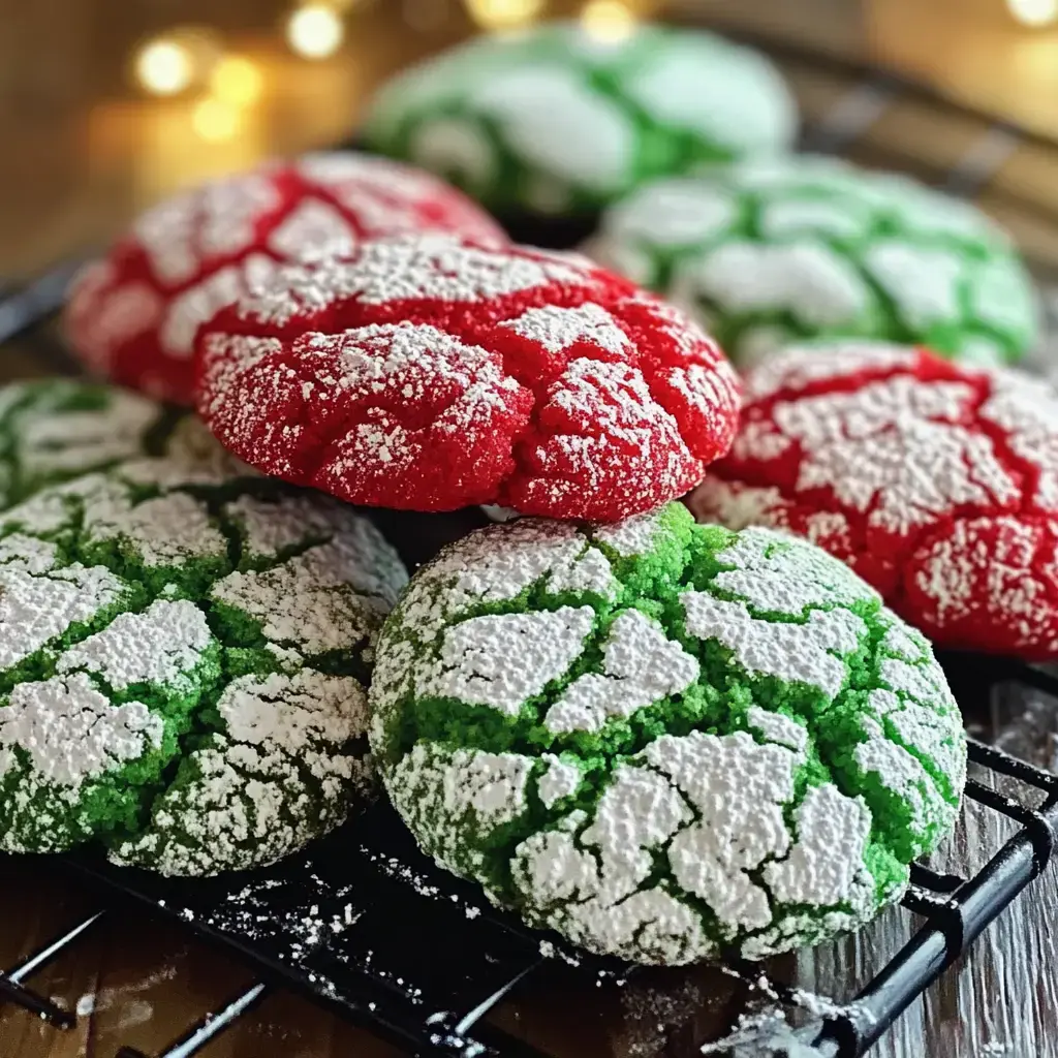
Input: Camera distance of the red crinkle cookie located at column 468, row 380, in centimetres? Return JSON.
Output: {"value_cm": 26.6}
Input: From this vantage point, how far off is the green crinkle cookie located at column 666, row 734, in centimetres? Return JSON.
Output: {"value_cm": 25.5}
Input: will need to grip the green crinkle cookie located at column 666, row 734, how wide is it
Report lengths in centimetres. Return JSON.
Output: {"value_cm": 6.5}
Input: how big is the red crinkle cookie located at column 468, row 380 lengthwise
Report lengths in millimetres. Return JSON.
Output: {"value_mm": 61}
